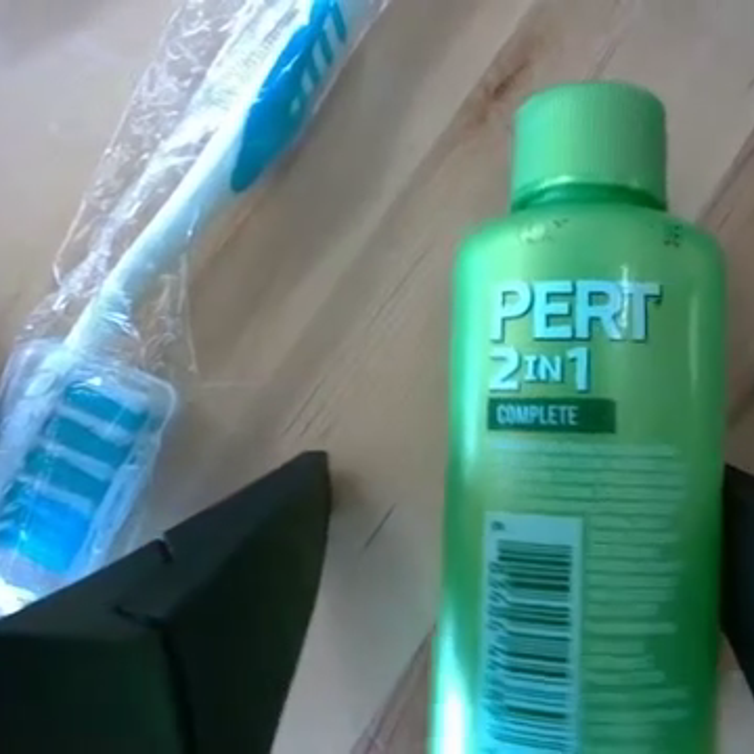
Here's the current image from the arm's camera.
What side-to-side motion aligns the claw with the green bottle at pixel (577, 639) (centimetres)? 0.5 right
